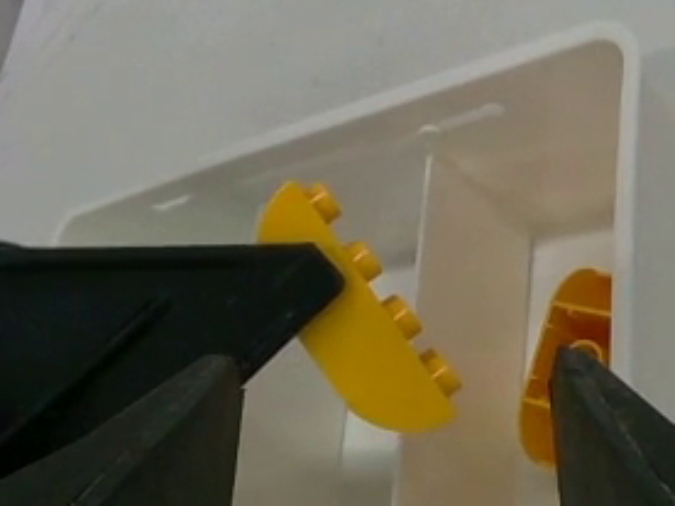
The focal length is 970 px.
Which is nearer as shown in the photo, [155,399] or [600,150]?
[155,399]

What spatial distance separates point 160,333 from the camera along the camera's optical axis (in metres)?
0.198

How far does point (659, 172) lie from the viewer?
0.791 ft

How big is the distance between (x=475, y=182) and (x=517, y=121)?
0.133ft

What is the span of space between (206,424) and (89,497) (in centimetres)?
3.8

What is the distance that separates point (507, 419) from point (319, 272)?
0.143 m

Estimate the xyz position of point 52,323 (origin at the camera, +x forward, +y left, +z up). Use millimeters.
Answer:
(196, 56, -14)

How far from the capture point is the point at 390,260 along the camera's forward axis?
15.85 inches

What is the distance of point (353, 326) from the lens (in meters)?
0.210

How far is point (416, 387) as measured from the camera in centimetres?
21.0

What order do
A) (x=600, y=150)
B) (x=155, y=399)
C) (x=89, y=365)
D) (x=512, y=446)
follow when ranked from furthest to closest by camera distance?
1. (x=512, y=446)
2. (x=600, y=150)
3. (x=89, y=365)
4. (x=155, y=399)

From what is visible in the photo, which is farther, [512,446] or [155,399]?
[512,446]

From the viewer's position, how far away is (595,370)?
0.426 ft

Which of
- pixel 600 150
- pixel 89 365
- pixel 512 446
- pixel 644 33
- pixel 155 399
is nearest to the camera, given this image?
pixel 155 399

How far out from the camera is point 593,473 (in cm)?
10.8

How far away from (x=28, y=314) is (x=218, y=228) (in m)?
0.217

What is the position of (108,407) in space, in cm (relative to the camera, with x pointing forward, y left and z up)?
(19.6, 4.5, -3.0)

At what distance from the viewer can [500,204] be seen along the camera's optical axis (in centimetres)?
33.8

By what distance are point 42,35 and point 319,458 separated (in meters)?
0.550

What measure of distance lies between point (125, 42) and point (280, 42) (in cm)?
18.5

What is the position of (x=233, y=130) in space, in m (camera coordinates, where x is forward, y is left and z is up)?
(0.542, 0.056, 0.068)

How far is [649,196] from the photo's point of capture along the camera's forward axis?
0.232m
